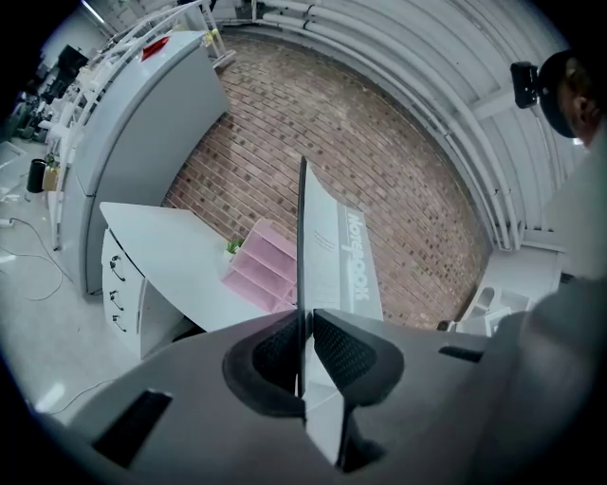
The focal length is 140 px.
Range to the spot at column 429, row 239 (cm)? About 97.9 cm.
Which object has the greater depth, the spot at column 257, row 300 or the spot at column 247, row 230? Looks like the spot at column 247, row 230.
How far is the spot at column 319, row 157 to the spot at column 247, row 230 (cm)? That's roughly 65.0 cm.
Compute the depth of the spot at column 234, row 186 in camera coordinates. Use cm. The depth is 81.3 cm.
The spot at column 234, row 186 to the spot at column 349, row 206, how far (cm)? Somewhere around 74.1 cm.
